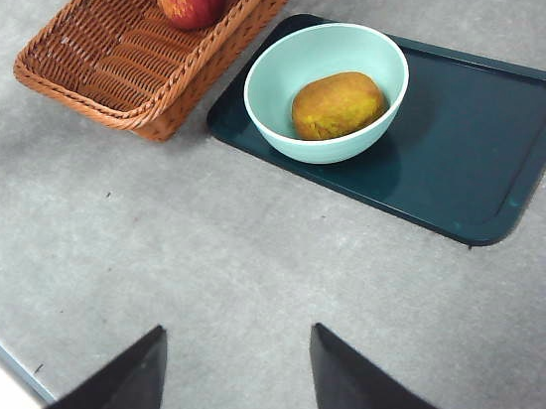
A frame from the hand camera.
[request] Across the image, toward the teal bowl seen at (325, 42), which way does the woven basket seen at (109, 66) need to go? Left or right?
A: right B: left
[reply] A
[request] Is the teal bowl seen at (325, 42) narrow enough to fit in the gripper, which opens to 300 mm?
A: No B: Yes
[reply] B
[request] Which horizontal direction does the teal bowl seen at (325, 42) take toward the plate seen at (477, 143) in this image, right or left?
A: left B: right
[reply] B
